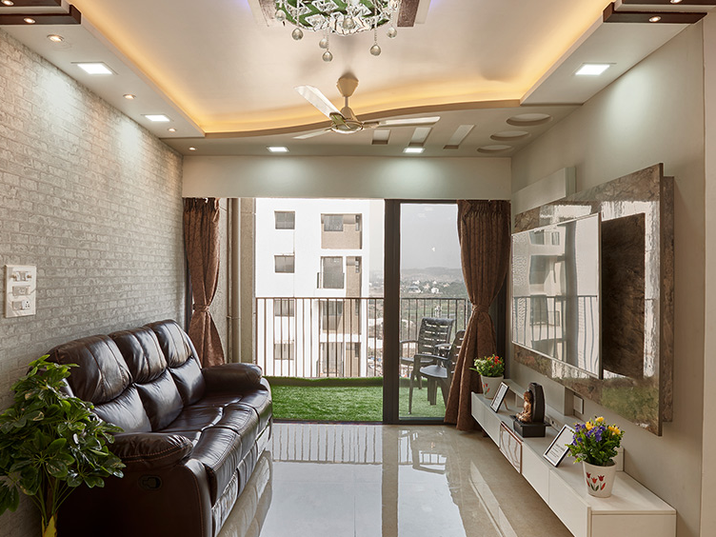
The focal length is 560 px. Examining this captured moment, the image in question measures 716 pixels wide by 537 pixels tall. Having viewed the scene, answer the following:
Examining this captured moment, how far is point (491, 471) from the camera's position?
166 inches

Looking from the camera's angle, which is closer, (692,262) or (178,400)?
(692,262)

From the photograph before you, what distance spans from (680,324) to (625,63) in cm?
140

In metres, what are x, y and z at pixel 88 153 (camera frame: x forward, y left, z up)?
(3.47, 1.71, 0.73)

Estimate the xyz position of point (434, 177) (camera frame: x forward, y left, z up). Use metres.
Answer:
(5.39, -0.74, 0.88)

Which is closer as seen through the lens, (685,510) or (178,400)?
(685,510)

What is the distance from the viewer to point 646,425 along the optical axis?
2658 mm

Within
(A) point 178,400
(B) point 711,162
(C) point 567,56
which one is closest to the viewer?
(B) point 711,162

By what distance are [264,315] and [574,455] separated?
17.3 feet

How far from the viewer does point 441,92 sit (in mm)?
3945

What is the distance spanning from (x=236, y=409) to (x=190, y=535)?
1315mm

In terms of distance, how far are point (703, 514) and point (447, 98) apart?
2895 mm

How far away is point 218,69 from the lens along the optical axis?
353 centimetres

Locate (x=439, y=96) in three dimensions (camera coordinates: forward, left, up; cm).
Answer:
(400, -58, 123)

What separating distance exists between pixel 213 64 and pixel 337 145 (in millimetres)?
1649

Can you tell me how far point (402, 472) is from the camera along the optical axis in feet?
13.6

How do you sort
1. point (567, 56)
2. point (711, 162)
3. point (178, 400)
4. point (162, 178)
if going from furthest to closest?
1. point (162, 178)
2. point (178, 400)
3. point (567, 56)
4. point (711, 162)

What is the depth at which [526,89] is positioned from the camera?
149 inches

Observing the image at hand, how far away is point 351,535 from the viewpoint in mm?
3153

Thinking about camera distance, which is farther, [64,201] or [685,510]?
[64,201]

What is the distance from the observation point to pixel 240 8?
8.87ft

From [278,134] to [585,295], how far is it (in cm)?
265

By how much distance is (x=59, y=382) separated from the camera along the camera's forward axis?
2.53 meters
